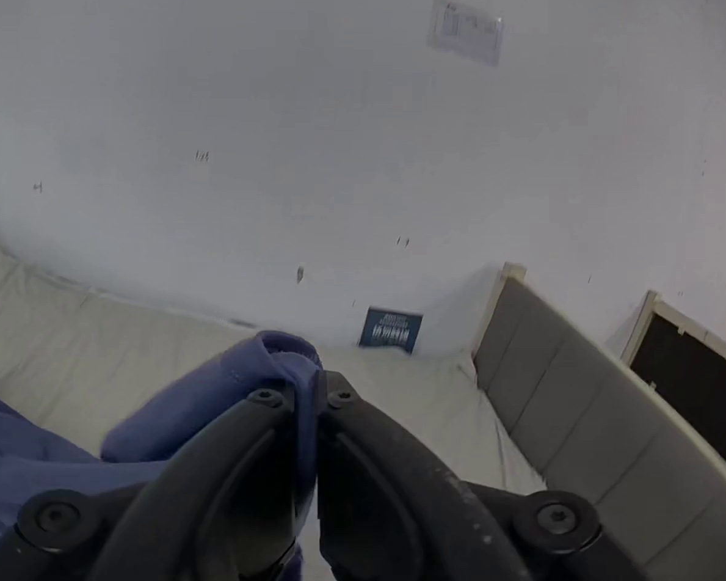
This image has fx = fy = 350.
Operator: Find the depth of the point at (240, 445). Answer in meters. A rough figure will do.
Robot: 0.07 m
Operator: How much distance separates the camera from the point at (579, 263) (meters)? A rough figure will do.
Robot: 1.10 m
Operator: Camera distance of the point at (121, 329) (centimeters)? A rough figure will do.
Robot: 77 cm
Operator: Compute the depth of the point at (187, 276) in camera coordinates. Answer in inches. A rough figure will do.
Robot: 38 in
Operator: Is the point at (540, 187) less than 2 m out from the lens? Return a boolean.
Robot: True
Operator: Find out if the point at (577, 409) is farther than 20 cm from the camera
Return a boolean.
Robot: True
